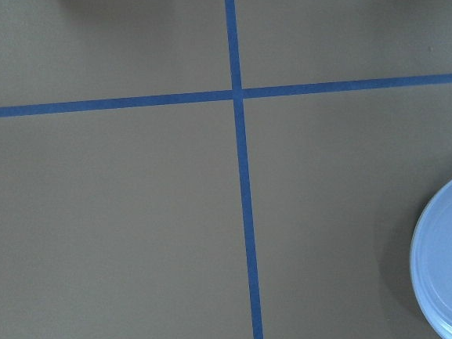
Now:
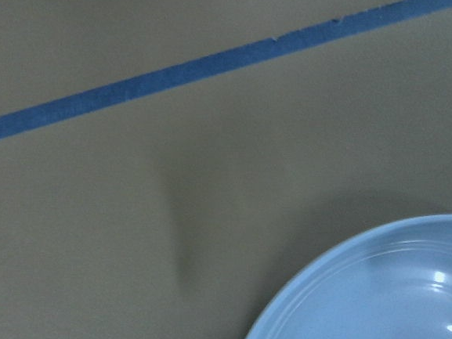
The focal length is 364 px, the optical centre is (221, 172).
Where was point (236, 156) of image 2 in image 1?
[431, 123]
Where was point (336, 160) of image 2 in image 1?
out of view
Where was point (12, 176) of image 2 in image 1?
[334, 109]
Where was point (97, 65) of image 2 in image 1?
[380, 70]
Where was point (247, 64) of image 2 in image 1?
[444, 83]
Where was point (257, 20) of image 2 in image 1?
out of view
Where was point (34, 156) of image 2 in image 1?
[345, 102]
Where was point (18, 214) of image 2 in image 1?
[332, 126]
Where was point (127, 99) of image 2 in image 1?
[389, 87]
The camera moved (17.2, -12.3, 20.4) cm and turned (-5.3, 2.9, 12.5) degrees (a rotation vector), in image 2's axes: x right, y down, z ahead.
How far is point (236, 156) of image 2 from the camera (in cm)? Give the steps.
Match in image 1: (431, 123)
Lens distortion: small
Without the rotation = (431, 123) rotated by (5.3, -2.9, -12.5) degrees = (393, 48)
Disparity in x = 393 - 236 = 157 px
Pixels from centre = 393 - 221 = 172 px
Depth = (focal length * move right - pixels from centre * move ahead) / disparity = (364 * 17.2 - 172 * 20.4) / 157 = (6260.8 - 3508.8) / 157 = 2752 / 157 = 17.5 cm
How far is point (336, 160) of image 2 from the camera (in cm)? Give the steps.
Match in image 1: out of view, so can't triangulate
Estimated depth ~ 18.1 cm
